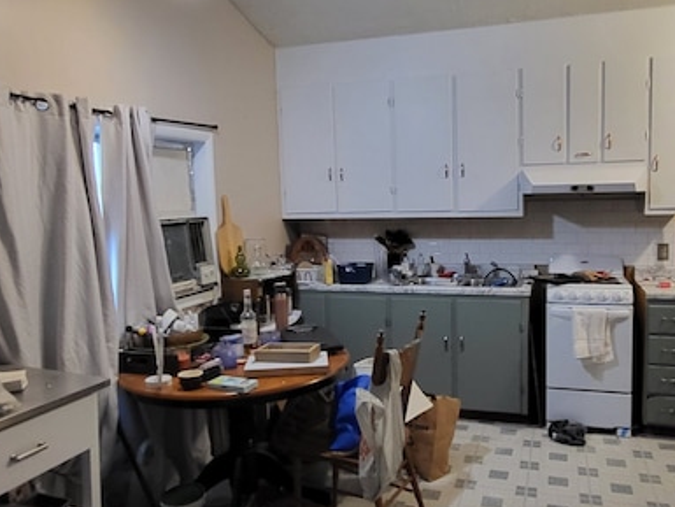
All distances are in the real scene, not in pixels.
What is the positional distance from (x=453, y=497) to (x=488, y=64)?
2.75m

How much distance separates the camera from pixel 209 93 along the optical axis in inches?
154

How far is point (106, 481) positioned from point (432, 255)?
8.66ft

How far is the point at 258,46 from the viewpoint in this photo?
4.47 m

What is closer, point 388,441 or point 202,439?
point 388,441

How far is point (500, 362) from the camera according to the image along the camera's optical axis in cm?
392

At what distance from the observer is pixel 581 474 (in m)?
3.18

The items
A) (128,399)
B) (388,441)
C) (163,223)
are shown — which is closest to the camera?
(388,441)

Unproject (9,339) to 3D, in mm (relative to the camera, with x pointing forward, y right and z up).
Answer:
(2509, -1246, -329)

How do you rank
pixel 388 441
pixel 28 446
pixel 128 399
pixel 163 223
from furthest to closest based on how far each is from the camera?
pixel 163 223 > pixel 128 399 > pixel 388 441 > pixel 28 446

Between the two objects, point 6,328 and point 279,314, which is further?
point 279,314

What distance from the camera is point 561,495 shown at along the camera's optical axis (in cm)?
298

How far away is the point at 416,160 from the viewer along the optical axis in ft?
14.2

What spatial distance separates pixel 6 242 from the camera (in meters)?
2.51

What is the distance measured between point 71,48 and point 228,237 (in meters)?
1.47

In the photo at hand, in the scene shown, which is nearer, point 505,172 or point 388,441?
point 388,441

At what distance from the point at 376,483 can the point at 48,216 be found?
1.74 m

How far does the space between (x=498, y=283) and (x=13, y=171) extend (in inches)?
113

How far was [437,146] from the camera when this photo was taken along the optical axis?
427 cm

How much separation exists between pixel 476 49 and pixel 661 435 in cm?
275

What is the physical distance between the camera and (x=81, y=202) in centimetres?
277

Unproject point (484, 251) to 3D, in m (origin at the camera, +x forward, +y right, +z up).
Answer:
(4.48, 1.09, 0.01)

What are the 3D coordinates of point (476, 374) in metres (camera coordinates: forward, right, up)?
(3.99, 0.91, -0.79)
